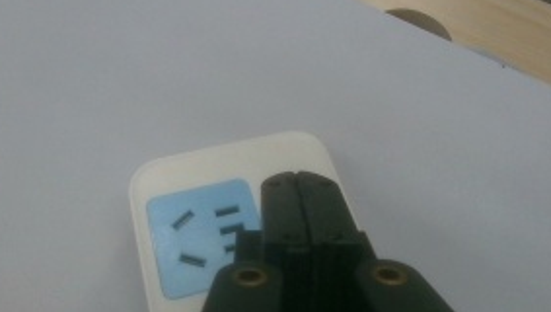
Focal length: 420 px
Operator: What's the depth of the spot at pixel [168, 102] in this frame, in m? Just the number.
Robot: 0.20
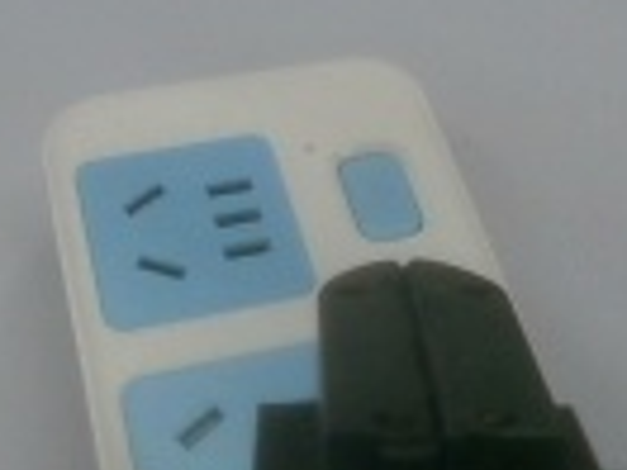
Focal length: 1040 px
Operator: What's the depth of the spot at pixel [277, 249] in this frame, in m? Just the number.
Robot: 0.17
